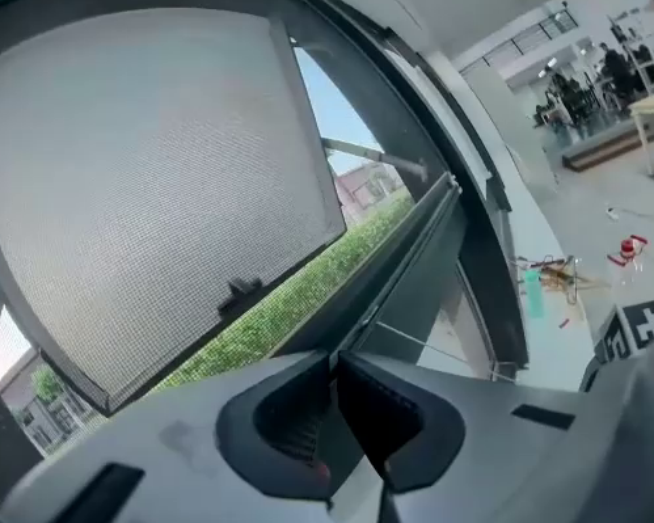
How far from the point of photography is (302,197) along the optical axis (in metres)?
0.547

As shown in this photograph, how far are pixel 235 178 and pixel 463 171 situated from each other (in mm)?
515

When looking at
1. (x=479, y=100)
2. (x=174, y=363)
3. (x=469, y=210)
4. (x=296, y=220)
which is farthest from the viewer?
(x=479, y=100)

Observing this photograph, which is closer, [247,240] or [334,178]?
[247,240]

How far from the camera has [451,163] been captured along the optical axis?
365mm

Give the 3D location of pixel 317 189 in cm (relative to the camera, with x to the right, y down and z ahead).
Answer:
(-2.8, -22.1, 58.2)

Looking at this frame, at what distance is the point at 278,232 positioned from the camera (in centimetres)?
50.3

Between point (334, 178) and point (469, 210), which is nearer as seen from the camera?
point (469, 210)

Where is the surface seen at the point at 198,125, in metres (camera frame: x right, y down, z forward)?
(-0.277, -0.289, 0.327)

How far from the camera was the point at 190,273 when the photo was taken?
0.362 m

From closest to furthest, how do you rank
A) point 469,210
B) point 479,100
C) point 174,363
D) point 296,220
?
point 174,363, point 469,210, point 296,220, point 479,100

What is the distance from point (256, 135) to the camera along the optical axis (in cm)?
42.6

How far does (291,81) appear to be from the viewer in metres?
0.449

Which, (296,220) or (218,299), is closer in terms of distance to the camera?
(218,299)

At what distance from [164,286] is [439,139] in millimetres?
648

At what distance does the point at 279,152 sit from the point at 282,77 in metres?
0.246

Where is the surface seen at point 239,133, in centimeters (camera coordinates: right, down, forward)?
(-21.0, -30.3, 39.5)

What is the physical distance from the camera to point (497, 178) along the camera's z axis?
1341 mm

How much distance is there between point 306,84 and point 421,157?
0.412 meters

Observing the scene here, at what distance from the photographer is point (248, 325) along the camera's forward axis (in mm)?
1041

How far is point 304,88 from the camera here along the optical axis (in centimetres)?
45.3

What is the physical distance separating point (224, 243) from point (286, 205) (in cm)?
19.3

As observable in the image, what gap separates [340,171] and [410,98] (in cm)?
28.8
